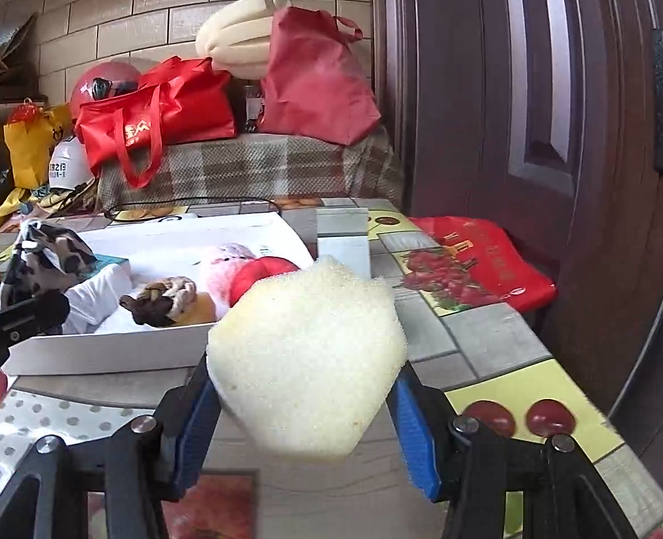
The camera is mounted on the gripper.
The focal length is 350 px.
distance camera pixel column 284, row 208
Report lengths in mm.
611
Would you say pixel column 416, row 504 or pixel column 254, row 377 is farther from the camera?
pixel column 416, row 504
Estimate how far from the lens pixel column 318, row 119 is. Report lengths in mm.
670
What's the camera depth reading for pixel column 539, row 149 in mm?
543
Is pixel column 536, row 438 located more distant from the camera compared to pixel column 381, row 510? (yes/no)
yes
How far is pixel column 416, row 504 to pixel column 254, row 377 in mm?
121
